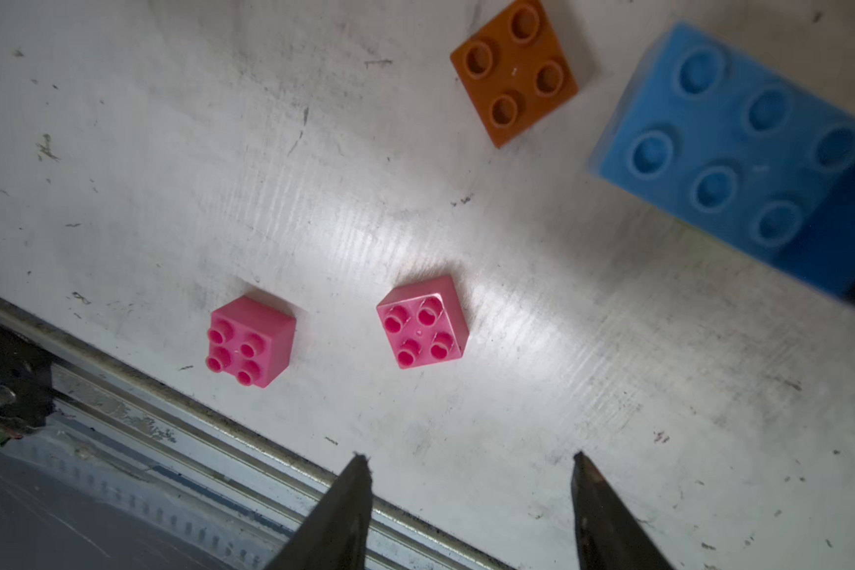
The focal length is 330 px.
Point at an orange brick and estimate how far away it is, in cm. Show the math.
Location: (511, 64)
Opposite edges: (468, 94), (560, 46)
Span in pixels = √((560 − 468)² + (94 − 46)²) = 104 px
Actual span ≈ 3.3 cm
Depth = focal length × actual span / span in pixels = 330 × 3.3 / 104 = 10.5 cm
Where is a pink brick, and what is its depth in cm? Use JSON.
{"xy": [251, 331], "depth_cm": 16.2}
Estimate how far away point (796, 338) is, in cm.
14.9
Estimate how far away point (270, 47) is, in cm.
13.3
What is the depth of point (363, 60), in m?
0.130
